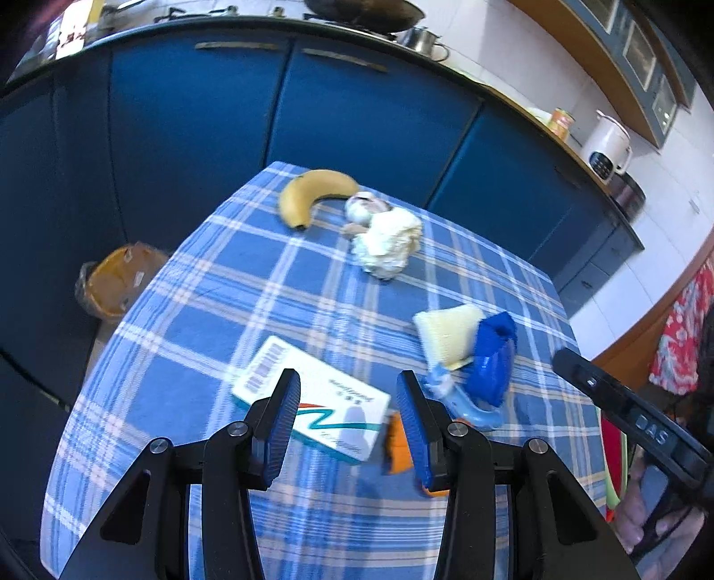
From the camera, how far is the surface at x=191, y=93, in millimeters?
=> Around 325 mm.
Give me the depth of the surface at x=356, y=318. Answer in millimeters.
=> The surface at x=356, y=318 sits about 233 mm away.
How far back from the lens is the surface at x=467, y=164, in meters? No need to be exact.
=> Estimated at 0.52 m.
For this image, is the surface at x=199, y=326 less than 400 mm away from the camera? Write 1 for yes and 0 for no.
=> 1
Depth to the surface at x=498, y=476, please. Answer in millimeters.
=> Its depth is about 63 mm.
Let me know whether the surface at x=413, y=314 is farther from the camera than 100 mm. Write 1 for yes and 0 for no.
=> 1
